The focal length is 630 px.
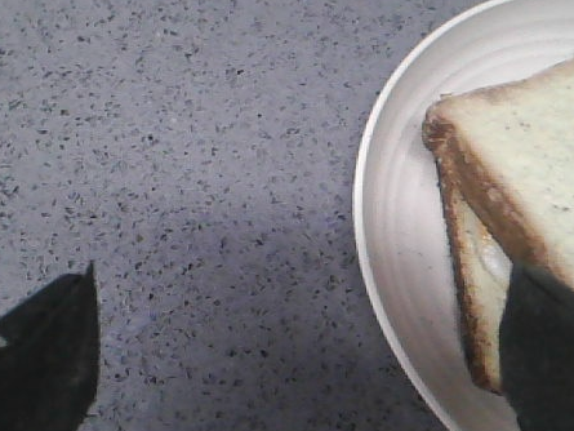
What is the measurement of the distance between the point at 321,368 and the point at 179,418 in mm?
51

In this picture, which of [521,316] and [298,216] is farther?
[298,216]

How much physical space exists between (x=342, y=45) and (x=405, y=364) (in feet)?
0.443

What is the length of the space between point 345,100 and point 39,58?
0.412 ft

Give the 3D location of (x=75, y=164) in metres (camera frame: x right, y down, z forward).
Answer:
(-0.081, -0.020, 0.244)

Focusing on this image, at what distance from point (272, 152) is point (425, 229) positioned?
6.6cm

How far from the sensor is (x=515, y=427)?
223 millimetres

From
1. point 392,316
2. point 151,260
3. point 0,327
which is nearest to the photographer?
point 0,327

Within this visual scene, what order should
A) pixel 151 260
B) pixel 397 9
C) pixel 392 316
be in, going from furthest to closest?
pixel 397 9
pixel 151 260
pixel 392 316

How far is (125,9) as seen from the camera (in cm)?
26.4

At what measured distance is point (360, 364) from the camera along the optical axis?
22.9 centimetres

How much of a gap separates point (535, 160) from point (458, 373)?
7.8 cm

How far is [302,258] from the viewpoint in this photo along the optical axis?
9.39 inches

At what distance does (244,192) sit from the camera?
0.801 feet

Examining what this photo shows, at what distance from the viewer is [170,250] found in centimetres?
23.6

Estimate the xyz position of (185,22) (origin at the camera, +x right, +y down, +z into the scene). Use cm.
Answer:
(-4.3, -8.2, 26.4)

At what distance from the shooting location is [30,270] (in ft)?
0.761

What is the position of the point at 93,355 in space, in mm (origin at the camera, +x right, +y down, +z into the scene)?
(-30, 22, 102)

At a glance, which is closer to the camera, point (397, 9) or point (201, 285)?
point (201, 285)

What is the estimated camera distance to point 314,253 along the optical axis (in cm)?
23.9

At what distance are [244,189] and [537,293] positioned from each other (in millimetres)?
161

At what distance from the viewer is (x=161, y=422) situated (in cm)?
22.0
